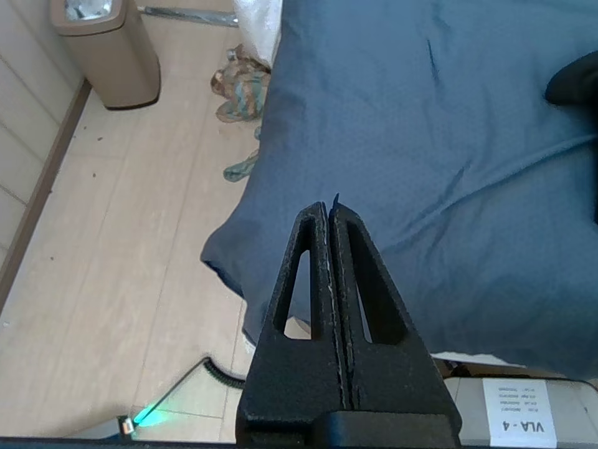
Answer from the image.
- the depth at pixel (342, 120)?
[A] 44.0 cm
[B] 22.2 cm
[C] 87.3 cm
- [A] 44.0 cm
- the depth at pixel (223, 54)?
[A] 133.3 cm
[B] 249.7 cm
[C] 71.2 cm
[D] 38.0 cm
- [A] 133.3 cm
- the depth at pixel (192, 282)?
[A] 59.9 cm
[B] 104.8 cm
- [B] 104.8 cm
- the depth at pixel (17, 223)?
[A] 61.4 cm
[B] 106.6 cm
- [B] 106.6 cm
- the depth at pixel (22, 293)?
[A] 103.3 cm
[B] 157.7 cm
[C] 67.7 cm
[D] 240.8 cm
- [A] 103.3 cm
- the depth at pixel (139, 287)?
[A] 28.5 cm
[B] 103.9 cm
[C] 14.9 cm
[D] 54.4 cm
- [B] 103.9 cm
